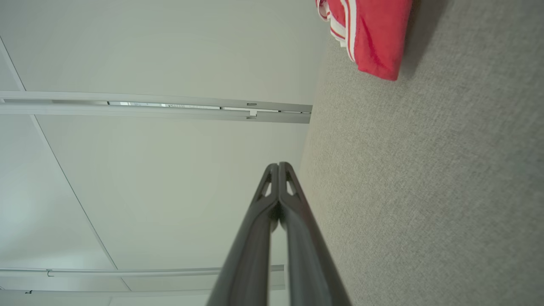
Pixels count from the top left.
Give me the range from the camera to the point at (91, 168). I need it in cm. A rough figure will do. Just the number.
75

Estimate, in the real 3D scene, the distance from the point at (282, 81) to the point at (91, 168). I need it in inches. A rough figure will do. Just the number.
30

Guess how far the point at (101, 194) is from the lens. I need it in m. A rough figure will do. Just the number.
0.80

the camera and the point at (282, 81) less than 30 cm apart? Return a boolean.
false

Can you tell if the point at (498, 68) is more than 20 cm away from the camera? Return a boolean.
false

